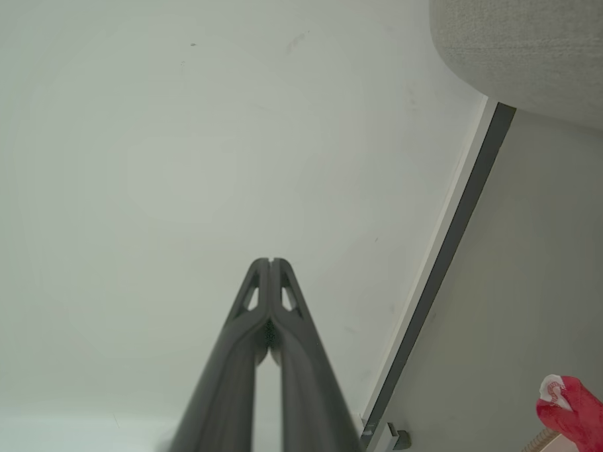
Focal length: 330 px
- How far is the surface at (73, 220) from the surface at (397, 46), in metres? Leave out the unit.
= 0.643
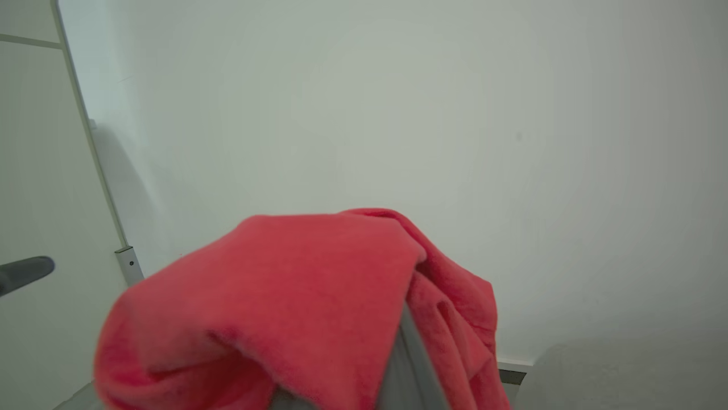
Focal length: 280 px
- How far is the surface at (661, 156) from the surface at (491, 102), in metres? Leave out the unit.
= 0.288
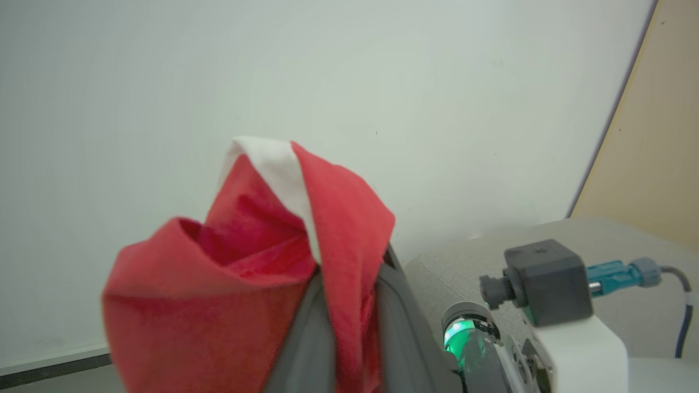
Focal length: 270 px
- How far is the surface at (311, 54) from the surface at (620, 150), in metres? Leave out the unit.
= 1.408
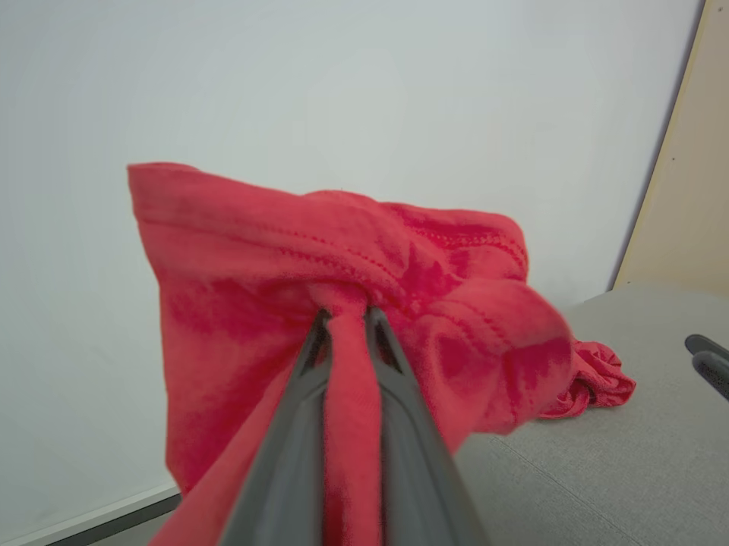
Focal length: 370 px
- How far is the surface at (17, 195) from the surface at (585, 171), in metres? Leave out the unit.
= 1.299
